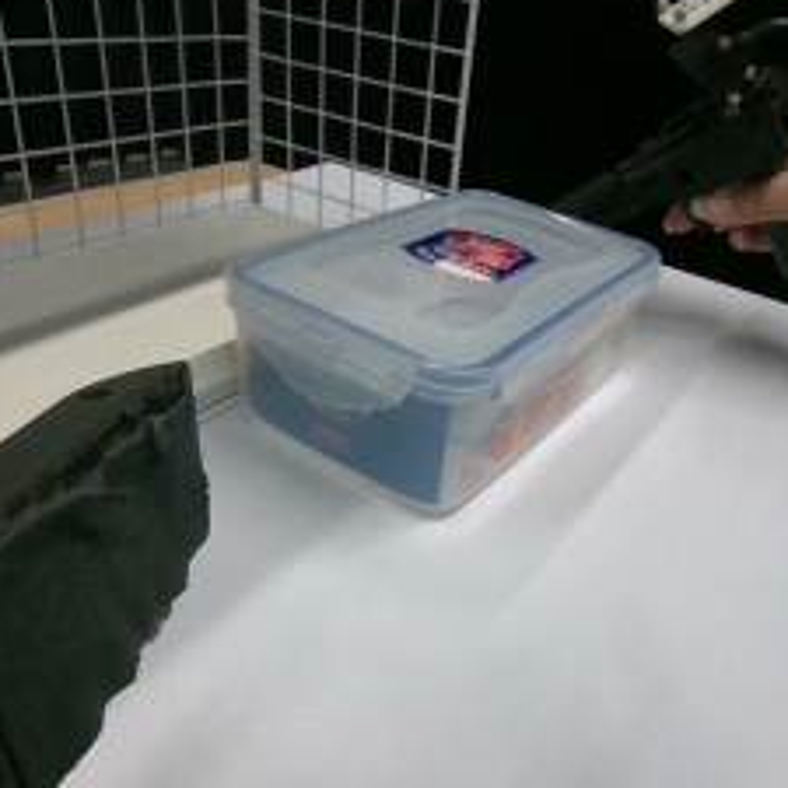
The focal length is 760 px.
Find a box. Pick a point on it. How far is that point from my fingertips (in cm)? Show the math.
Where the fingertips would meet: at (569, 418), depth ≈ 11.4 cm
Box: at (446, 344), depth ≈ 27.1 cm
Forward = object depth − fingertip depth = 27.1 − 11.4 = 15.7 cm
Right of the fingertips ≈ -3.0 cm
Down from the fingertips ≈ -1.6 cm
Straight-line distance = √(forward² + right² + down²) = √(15.7² + (-3.0)² + (-1.6)²) = 16.1 cm
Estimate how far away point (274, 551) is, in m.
0.262
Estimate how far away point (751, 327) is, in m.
0.496
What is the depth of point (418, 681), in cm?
22.5
